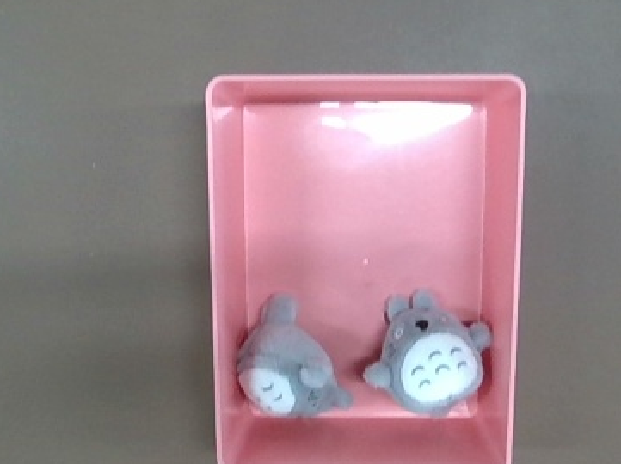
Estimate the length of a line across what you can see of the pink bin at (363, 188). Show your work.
Actual size ≈ 24.5 cm
Edges: (212, 275), (518, 275)
Apparent size = 518 - 212 = 306 px
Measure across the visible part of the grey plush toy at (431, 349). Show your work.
Actual size ≈ 9.3 cm
Edges: (411, 411), (445, 310)
Apparent size = √((445 - 411)² + (411 - 310)²) = 107 px
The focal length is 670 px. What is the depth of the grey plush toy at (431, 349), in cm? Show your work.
Distance from the camera = focal length × actual size / apparent size = 670 × 9.3 / 107 = 58.2 cm
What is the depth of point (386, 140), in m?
0.598
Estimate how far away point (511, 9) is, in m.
0.578
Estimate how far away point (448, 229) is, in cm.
60.9
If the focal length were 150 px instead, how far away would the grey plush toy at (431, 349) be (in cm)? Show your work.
Distance from the camera = focal length × actual size / apparent size = 150 × 9.3 / 107 = 13.0 cm
